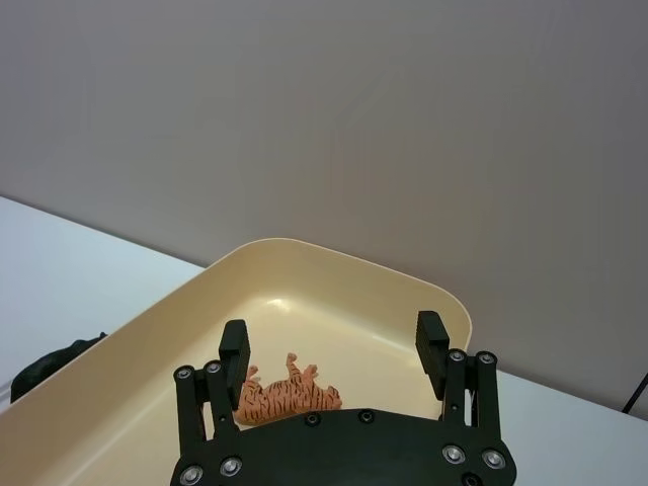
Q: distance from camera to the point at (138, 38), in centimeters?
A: 41.2
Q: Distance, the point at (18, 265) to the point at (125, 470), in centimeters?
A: 35.9
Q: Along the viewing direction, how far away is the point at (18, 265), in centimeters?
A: 52.4
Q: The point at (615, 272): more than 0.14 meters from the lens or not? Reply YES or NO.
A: YES
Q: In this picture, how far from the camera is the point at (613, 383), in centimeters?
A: 36.5
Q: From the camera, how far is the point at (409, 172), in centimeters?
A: 35.7
